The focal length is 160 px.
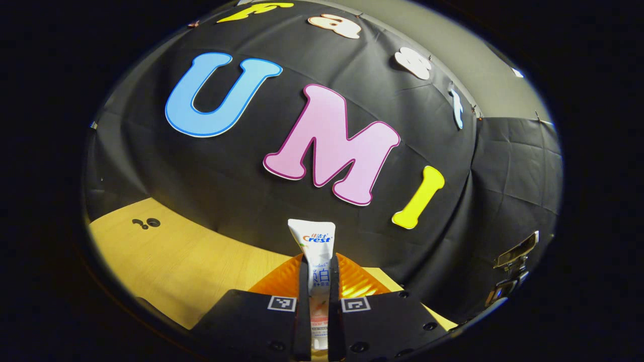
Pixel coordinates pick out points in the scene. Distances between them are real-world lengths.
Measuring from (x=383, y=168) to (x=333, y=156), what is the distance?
0.584 feet

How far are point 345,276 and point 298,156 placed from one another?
37.9 cm

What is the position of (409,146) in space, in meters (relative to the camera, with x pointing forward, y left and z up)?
(0.507, -0.319, 0.166)

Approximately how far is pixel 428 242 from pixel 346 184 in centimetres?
62.3

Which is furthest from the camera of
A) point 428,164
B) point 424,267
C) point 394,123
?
point 424,267

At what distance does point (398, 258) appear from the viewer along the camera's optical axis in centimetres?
66.5

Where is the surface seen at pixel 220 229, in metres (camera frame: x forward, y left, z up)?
(0.449, 0.341, -0.161)

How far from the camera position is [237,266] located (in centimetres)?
35.9

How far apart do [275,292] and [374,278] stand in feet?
0.212

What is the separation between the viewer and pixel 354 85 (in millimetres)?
412

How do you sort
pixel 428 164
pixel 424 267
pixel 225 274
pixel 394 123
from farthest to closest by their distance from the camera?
pixel 424 267
pixel 428 164
pixel 394 123
pixel 225 274

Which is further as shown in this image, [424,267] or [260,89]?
[424,267]

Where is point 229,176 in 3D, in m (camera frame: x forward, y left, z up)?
(0.399, 0.260, 0.032)

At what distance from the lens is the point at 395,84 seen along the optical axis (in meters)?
0.443

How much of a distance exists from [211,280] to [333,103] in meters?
0.625

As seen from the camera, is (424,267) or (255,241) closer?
(255,241)

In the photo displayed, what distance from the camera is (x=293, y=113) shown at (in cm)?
39.0

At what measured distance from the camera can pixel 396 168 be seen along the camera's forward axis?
0.513 metres

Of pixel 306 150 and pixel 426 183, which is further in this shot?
pixel 426 183

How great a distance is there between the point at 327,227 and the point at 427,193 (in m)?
0.620

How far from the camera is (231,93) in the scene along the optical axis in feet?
1.042

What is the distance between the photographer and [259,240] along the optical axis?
19.18 inches

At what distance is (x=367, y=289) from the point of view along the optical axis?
0.076m
